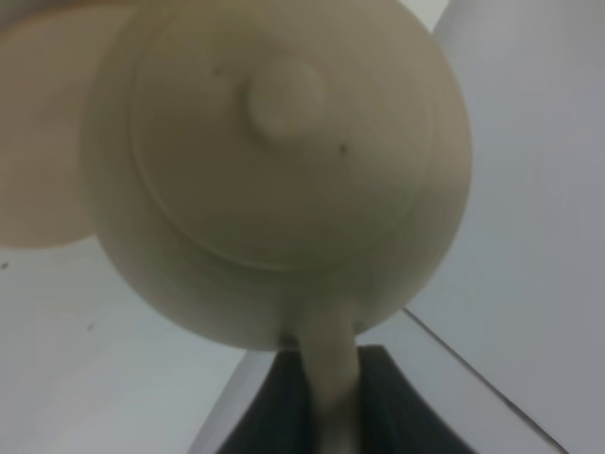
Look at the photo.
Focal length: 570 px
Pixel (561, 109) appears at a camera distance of 0.408 m.
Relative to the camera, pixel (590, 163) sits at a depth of 0.403 m.
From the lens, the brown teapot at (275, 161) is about 0.119 m away.
